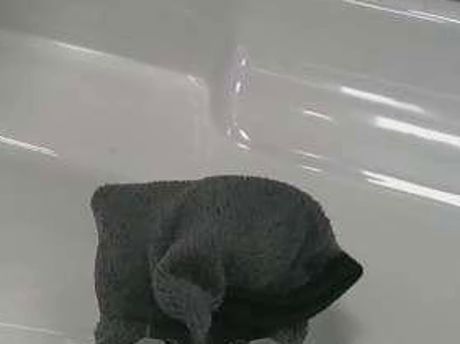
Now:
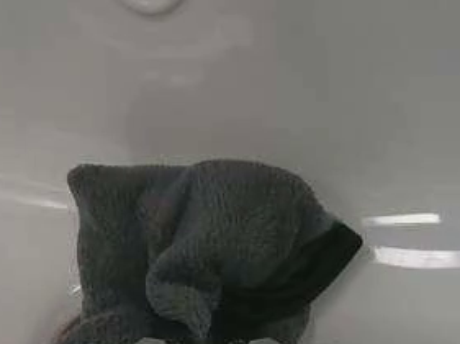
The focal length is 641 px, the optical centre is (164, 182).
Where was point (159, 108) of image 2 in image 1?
out of view
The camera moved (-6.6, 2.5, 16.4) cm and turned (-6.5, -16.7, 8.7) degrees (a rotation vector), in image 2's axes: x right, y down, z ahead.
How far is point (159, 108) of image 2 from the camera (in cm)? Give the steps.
Match in image 1: out of view, so can't triangulate
Depth ≈ 24.0 cm
